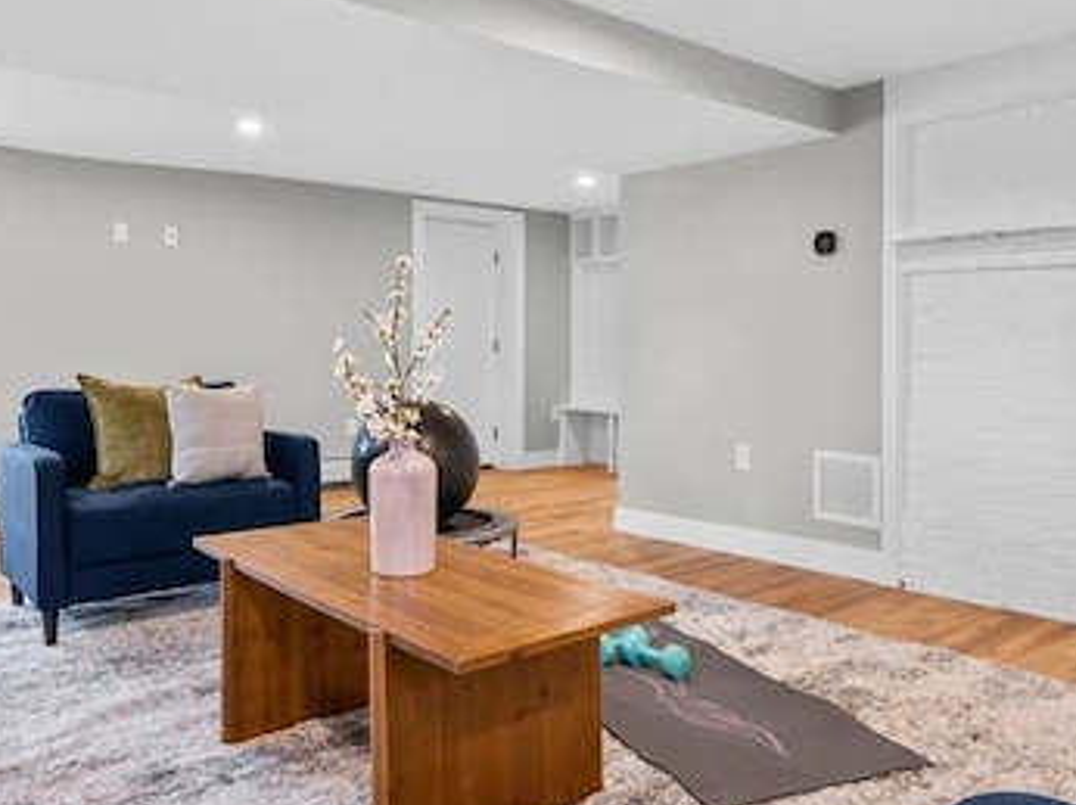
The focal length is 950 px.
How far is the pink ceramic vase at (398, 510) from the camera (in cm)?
225.6
